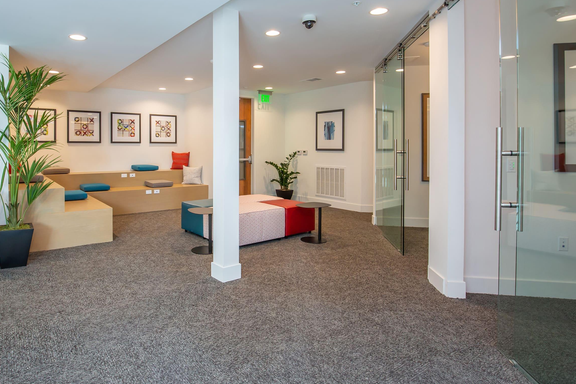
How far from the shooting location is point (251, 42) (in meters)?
4.39

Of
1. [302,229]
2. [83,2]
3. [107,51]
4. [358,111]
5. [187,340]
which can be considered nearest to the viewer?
[187,340]

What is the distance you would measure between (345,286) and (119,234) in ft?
11.1

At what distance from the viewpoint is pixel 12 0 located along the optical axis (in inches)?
112

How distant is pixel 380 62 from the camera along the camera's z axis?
17.6 ft

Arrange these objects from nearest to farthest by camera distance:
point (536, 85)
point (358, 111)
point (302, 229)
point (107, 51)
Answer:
1. point (536, 85)
2. point (107, 51)
3. point (302, 229)
4. point (358, 111)

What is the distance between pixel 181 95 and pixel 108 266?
544 cm

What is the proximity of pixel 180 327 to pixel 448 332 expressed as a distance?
5.55ft

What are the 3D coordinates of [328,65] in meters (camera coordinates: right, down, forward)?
(0.58, -1.80, 5.58)

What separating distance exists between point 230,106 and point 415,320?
2208 mm

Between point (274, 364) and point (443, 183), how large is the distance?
1959 millimetres

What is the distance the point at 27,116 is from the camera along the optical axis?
399cm

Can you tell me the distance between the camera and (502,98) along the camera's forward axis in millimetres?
2045

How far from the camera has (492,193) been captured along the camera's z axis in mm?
2992

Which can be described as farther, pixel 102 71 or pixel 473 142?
pixel 102 71

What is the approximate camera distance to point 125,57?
4593 millimetres

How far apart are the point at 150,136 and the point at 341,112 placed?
3939 mm

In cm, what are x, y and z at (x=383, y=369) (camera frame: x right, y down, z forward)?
(49, 92, 201)

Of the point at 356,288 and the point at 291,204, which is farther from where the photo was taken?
the point at 291,204

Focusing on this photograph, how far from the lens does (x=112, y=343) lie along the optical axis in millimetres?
2293

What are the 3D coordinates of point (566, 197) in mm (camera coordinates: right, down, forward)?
(1163, 23, 1613)

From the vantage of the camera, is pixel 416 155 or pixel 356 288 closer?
pixel 356 288

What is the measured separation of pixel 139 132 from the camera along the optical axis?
7993mm
